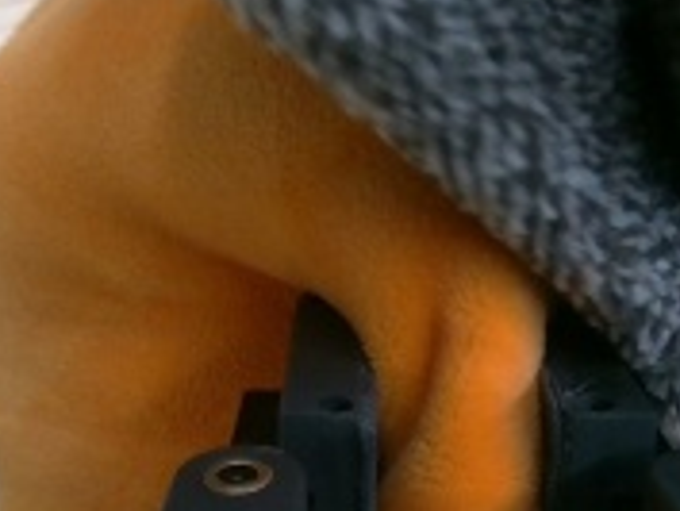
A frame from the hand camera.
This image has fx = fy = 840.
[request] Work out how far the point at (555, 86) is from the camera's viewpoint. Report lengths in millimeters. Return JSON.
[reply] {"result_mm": 81}
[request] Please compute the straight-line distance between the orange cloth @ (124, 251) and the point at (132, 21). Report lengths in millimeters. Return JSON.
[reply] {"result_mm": 24}
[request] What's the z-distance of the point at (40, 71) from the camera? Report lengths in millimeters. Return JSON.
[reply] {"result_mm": 90}
